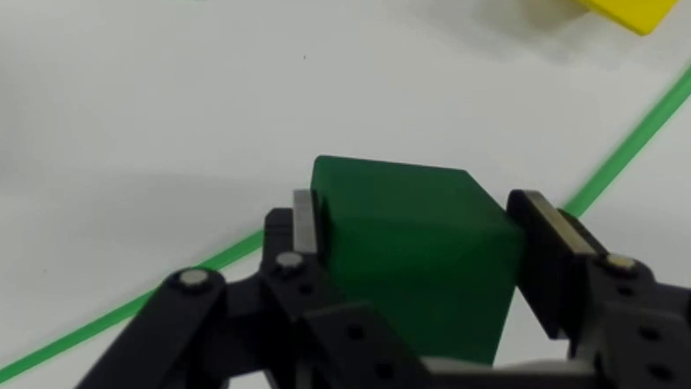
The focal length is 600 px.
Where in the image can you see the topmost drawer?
No topmost drawer in view, so I can't say.
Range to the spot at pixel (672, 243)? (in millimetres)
346 mm from the camera.
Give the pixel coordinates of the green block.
(412, 237)
